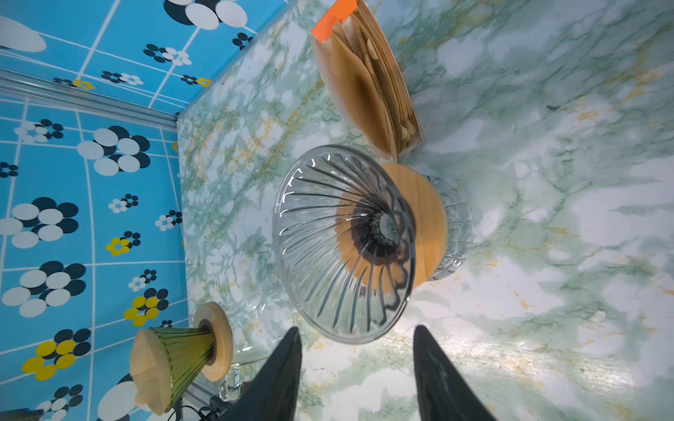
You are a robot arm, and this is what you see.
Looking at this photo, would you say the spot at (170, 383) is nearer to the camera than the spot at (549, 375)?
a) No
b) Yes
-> a) No
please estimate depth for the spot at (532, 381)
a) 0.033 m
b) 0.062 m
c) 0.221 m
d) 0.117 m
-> c) 0.221 m
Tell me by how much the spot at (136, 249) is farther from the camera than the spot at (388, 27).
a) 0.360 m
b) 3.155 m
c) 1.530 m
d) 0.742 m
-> a) 0.360 m
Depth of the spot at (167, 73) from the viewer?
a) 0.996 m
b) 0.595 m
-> b) 0.595 m
